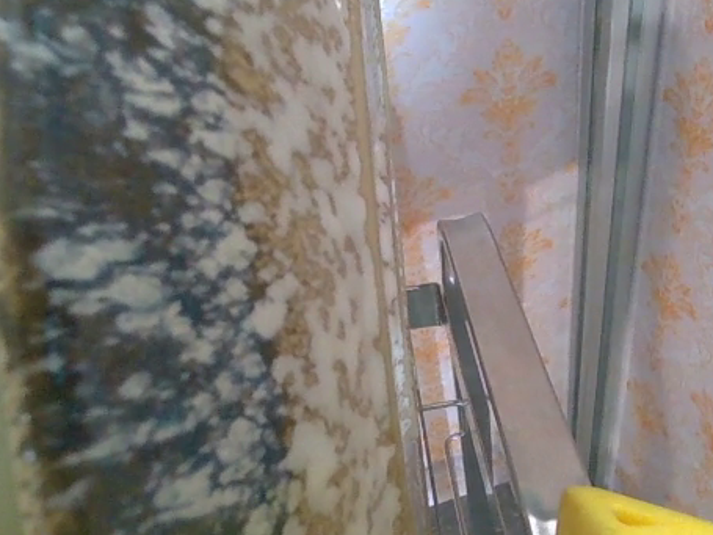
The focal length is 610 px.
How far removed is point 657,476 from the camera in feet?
1.544

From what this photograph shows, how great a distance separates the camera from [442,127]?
371 mm

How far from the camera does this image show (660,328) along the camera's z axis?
41.0cm

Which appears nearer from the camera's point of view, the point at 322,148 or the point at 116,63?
the point at 116,63

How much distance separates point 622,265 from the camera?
1.361 ft

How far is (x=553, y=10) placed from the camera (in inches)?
13.35

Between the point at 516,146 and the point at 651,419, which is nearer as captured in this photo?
the point at 516,146

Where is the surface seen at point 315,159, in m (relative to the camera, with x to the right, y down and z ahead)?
(-0.004, -0.012, 0.068)

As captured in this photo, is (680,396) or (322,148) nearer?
(322,148)

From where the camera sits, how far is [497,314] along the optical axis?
0.689 ft

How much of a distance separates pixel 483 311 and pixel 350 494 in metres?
0.155

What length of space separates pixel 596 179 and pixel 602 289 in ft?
0.301

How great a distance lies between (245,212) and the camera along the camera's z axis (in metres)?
0.056

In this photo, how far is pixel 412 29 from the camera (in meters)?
0.334

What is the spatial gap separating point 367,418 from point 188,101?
0.040m

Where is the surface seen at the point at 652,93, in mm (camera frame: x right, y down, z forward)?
(171, -101, 341)

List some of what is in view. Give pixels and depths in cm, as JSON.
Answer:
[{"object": "large speckled plate", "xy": [185, 306], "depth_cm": 5.0}, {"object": "metal frame post", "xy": [616, 149], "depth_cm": 36.0}]

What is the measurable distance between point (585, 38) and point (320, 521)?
0.352m
